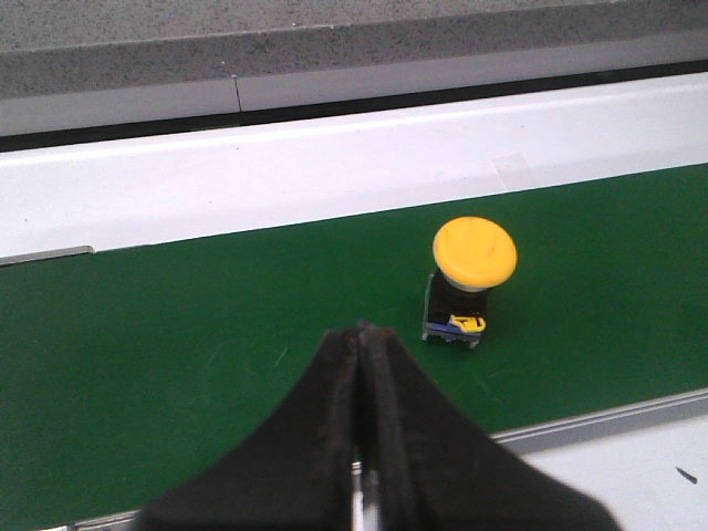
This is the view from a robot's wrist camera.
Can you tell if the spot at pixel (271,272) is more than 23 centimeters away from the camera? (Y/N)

Y

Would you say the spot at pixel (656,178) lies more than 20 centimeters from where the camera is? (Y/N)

Y

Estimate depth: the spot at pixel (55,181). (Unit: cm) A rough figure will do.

45 centimeters

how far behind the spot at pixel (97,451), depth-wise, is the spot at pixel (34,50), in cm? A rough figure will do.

13 centimeters

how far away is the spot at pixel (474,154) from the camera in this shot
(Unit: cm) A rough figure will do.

49 centimeters

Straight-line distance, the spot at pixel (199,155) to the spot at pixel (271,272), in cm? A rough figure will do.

19 centimeters

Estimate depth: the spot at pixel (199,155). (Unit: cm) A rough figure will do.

47 centimeters

